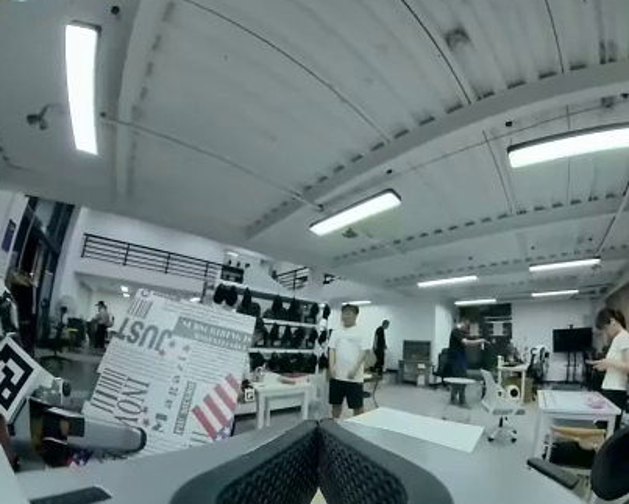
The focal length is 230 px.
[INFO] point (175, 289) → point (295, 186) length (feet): 19.6
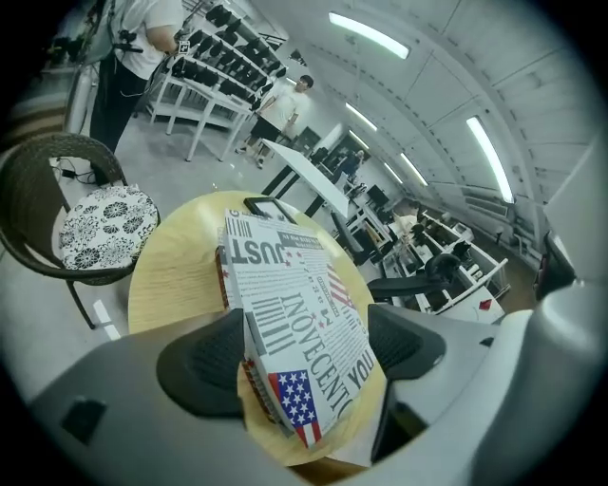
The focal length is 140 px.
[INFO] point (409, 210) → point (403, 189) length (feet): 12.4
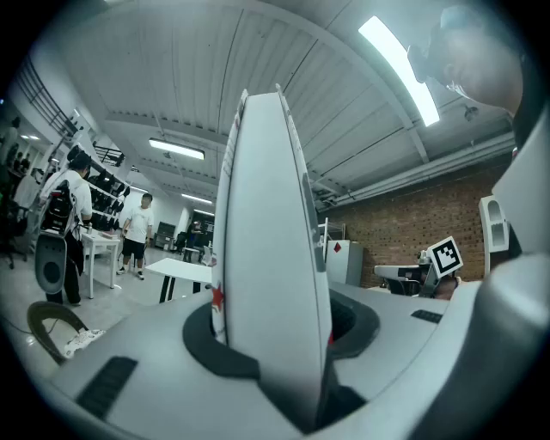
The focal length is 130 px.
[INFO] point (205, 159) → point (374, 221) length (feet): 13.7
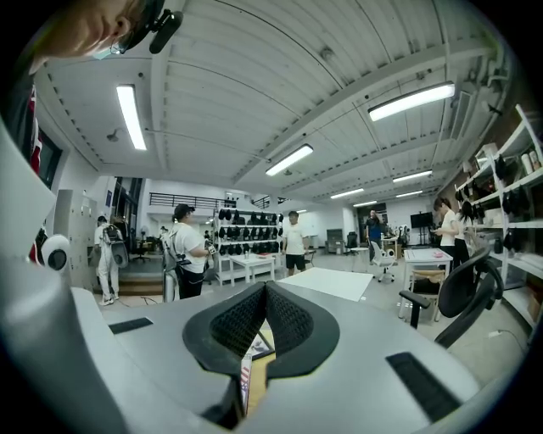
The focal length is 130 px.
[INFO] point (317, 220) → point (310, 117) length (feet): 14.3
